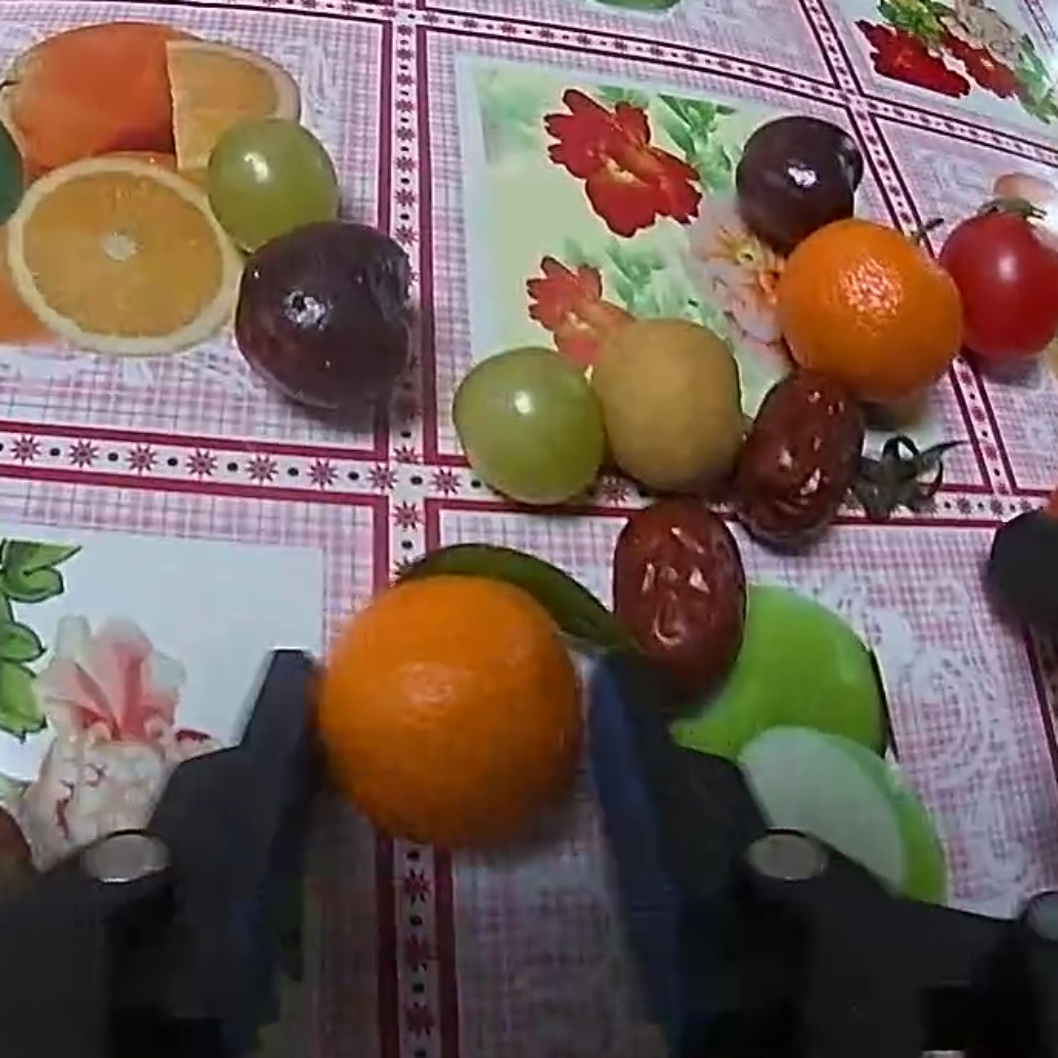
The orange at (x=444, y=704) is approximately 3.1cm in width.
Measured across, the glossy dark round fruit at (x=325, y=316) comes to 2.7cm.
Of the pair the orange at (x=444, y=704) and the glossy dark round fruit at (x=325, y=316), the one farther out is the glossy dark round fruit.
